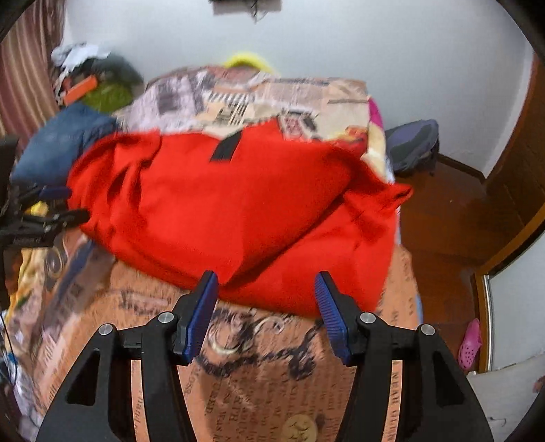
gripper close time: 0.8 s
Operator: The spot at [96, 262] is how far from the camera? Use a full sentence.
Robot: The spot at [96, 262] is at a depth of 8.6 in.
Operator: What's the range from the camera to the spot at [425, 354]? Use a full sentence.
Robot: The spot at [425, 354] sits 1.9 in from the camera.
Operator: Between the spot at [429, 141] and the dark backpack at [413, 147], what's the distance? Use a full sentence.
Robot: The actual distance between the spot at [429, 141] and the dark backpack at [413, 147] is close to 4.5 in.
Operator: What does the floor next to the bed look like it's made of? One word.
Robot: Wood
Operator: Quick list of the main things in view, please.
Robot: Bed, red garment, backpack, curtain, patterned bedding
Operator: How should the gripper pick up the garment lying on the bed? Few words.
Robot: Pinch a loose edge, lift slowly
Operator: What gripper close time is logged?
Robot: The logged gripper close time is 0.8 s.
